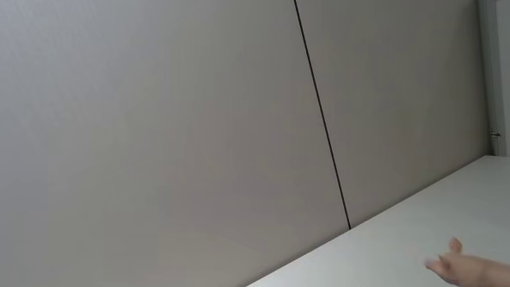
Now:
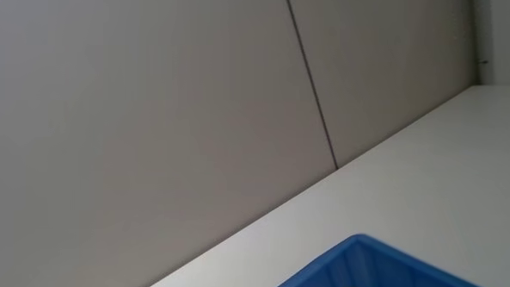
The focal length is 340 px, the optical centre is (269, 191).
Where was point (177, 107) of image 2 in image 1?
[203, 163]
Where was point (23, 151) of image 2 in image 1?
[60, 195]
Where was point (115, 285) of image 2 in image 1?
out of view
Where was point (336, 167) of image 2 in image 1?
[349, 227]
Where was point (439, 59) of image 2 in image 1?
[453, 129]
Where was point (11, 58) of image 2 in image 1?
[63, 114]
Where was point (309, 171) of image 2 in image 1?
[322, 229]
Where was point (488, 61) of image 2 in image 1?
[500, 134]
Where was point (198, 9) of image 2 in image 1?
[231, 77]
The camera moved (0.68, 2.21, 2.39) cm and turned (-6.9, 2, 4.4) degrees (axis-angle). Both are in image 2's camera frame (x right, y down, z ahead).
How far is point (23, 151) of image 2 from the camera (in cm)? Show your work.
Match in image 1: (60, 195)
Lens distortion: small
Without the rotation = (60, 195) rotated by (6.9, -2, -4.4) degrees = (42, 171)
Disparity in y = 171 - 151 = 20 px
Pixels from centre = 171 - 191 = -20 px
Depth = (focal length * move down - pixels from centre * move ahead) / disparity = (340 * 2.21 - (-20) * 2.39) / 20 = (751.4 - (-47.8)) / 20 = 799.2 / 20 = 40.0 cm
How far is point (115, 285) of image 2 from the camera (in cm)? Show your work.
Match in image 1: out of view, so can't triangulate
Depth by eye: about 47.6 cm
